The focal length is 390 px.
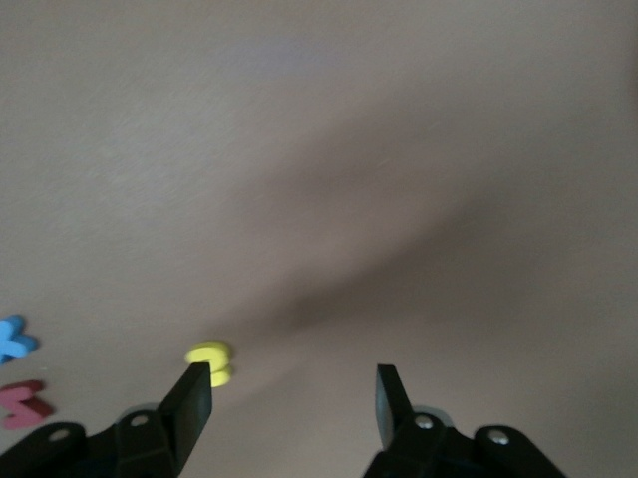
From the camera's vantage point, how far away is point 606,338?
22.5cm

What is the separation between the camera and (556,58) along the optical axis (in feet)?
0.627

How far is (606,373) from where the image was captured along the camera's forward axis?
23.0 centimetres

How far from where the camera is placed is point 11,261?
0.201 meters

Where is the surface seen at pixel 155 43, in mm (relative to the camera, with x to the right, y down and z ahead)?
(-79, -94, 182)

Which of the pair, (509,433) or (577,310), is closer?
(509,433)

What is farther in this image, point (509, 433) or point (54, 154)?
point (54, 154)

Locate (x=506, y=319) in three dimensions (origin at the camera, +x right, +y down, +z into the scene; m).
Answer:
(0.106, 0.045, 0.220)

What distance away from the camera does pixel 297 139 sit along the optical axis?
0.194m

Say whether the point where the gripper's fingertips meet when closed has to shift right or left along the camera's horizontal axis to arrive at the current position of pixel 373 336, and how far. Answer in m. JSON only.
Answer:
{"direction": "right", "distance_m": 0.040}

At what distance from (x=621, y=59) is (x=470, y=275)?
5.18 inches

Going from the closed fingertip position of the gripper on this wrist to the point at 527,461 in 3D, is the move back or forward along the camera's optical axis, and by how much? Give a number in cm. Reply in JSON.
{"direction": "back", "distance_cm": 7.0}

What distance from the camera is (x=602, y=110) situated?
0.647 ft

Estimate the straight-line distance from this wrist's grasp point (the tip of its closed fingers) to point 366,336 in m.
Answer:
0.066

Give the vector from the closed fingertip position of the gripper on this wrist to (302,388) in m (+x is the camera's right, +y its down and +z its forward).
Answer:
(0.000, 0.027, 0.060)

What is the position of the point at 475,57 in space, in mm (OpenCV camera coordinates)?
(76, -91, 189)

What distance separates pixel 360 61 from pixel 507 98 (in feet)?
0.254

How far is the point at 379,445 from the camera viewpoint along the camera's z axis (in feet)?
0.768

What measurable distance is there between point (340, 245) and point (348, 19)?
111 millimetres

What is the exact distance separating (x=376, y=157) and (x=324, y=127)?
3.0 cm

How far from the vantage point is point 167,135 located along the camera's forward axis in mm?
191

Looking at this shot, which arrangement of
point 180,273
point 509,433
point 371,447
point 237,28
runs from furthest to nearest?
point 371,447, point 180,273, point 237,28, point 509,433

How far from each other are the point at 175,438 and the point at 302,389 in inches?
4.51

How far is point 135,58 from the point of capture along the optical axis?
0.600 feet

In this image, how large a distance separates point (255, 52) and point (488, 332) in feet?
0.643

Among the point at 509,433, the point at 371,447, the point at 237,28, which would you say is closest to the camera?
the point at 509,433

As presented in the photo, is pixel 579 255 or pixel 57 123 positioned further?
pixel 579 255
